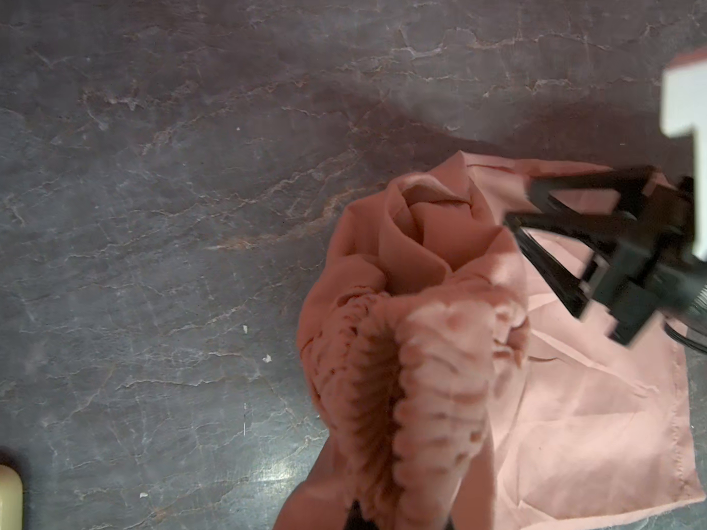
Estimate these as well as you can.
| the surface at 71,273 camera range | 289 mm |
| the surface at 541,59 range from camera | 302 mm |
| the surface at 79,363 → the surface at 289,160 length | 216 mm |
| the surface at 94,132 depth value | 289 mm |
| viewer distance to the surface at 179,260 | 292 mm |
